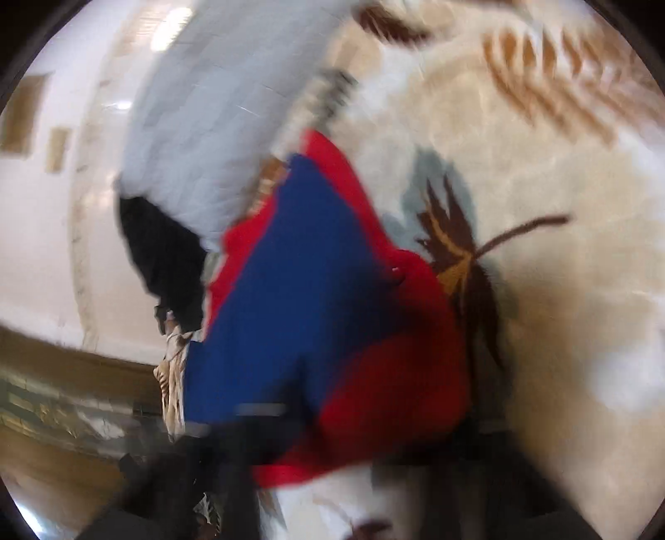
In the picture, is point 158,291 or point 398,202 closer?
point 398,202

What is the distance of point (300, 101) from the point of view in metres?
0.203

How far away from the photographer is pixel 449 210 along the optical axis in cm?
9.8

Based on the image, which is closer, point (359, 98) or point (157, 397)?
point (359, 98)

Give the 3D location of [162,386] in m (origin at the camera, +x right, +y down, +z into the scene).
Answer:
(-0.608, 0.328, 0.696)

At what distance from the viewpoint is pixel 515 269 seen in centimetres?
7.1

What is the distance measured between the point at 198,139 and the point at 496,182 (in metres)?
0.314

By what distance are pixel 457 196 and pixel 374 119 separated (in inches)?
3.69

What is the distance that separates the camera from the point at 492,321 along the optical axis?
0.075 m

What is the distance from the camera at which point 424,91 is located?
4.40 inches

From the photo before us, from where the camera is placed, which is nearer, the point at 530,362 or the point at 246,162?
the point at 530,362

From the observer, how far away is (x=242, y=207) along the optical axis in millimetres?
297

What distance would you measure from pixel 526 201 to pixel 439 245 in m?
0.042

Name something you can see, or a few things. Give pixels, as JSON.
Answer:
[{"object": "garment", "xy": [307, 299]}]

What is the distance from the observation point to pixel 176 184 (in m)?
0.277

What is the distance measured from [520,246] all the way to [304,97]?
0.238m

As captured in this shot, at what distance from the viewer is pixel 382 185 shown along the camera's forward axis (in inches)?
5.27

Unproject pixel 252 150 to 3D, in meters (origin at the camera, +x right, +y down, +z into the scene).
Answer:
(-0.096, -0.161, 0.249)
